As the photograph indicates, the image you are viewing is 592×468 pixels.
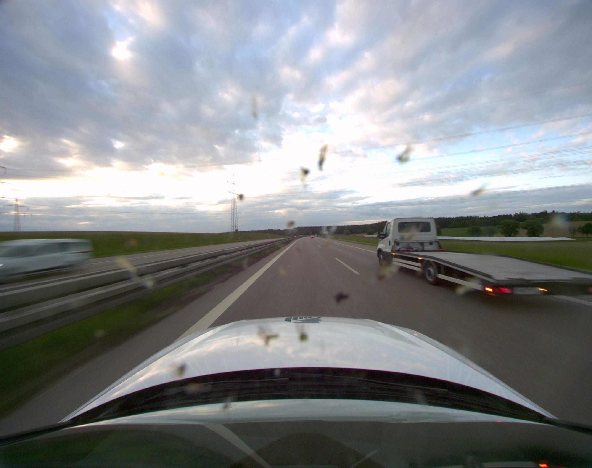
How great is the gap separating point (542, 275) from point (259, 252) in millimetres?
14349

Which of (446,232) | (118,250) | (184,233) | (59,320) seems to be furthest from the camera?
(184,233)

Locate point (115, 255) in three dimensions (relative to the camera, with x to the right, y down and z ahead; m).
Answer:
(-11.85, 1.44, 14.23)

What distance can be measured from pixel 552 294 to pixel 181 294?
281 inches

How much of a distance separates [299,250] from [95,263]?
14366 mm

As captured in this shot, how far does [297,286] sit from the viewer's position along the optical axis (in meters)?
6.45

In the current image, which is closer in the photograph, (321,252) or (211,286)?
(211,286)

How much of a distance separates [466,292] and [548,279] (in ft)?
5.04

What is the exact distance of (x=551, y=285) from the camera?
11.2 ft

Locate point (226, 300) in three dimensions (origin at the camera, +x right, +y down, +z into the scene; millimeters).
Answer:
(-1701, 1544, 5149)

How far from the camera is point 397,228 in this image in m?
8.81

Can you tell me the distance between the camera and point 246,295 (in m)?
5.53

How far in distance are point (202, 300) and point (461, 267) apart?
613 centimetres

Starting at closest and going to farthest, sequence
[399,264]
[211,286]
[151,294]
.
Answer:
[151,294], [211,286], [399,264]

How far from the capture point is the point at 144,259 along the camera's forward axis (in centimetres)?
1840

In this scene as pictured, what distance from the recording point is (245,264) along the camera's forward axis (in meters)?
11.3

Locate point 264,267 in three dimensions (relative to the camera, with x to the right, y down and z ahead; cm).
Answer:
(-162, 159, 1016)

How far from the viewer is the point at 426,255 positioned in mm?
7019

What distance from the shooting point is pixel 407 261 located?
796 centimetres

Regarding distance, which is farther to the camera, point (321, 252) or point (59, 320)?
point (321, 252)

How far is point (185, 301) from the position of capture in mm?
5044

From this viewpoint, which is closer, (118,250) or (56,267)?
(56,267)

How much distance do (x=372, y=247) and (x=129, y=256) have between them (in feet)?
79.7
